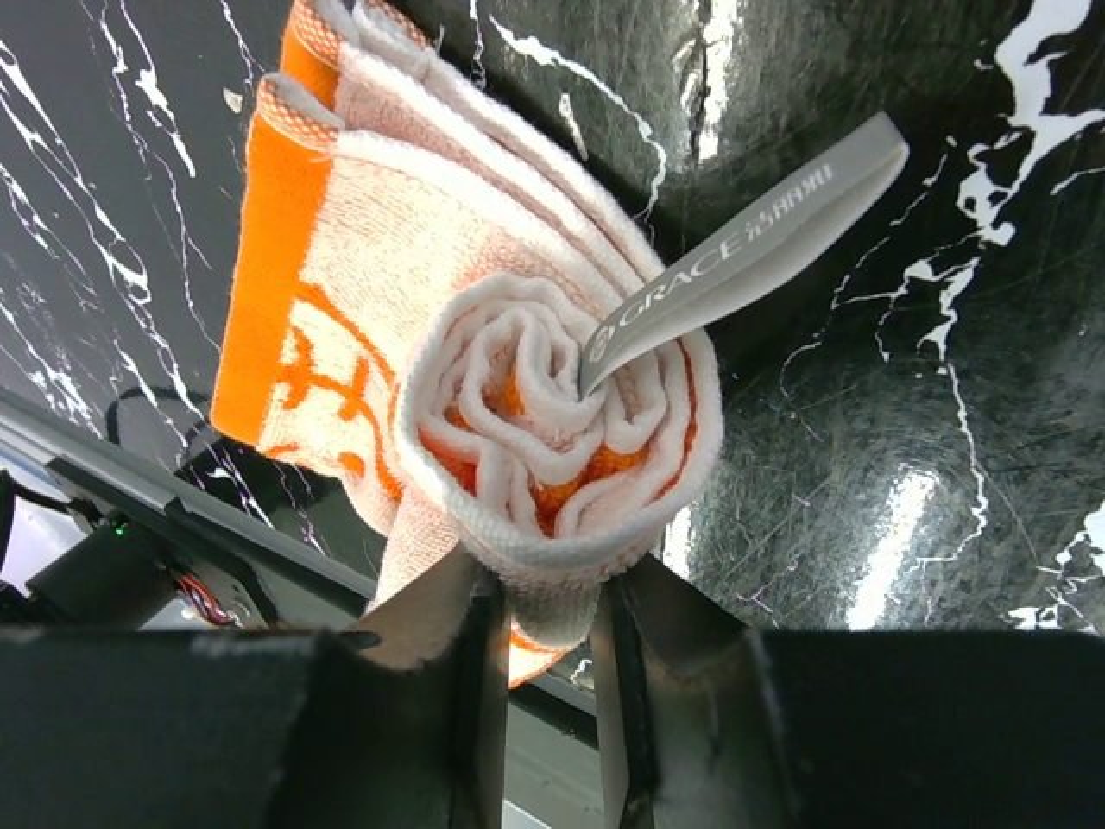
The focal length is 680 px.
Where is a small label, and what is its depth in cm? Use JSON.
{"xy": [772, 240], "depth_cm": 9.7}
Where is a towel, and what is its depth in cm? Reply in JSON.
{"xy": [435, 259], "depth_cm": 13.0}
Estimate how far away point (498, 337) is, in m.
0.110
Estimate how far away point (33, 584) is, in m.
0.365
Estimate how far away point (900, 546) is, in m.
0.135
